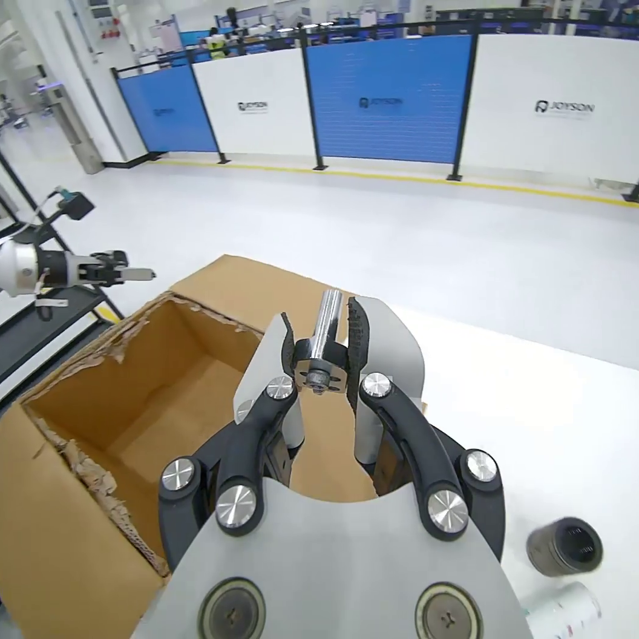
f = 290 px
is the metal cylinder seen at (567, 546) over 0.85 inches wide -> yep
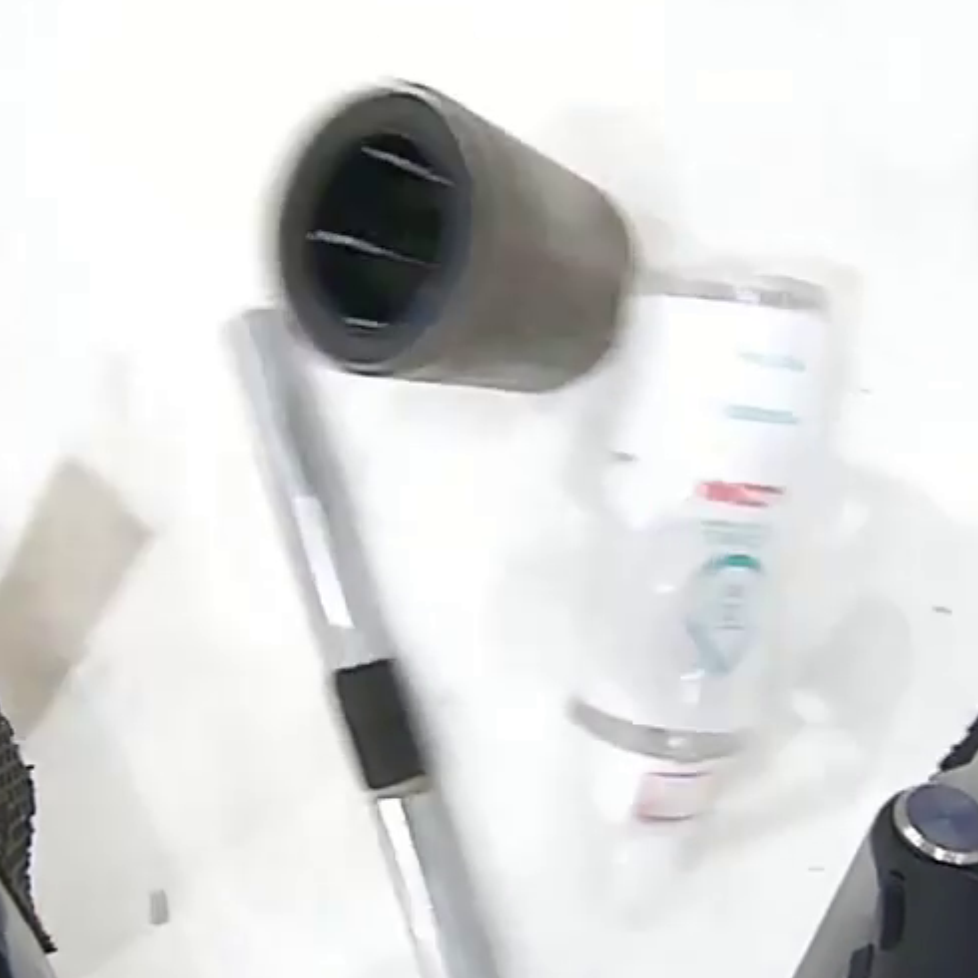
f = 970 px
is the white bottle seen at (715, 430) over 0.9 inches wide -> yep
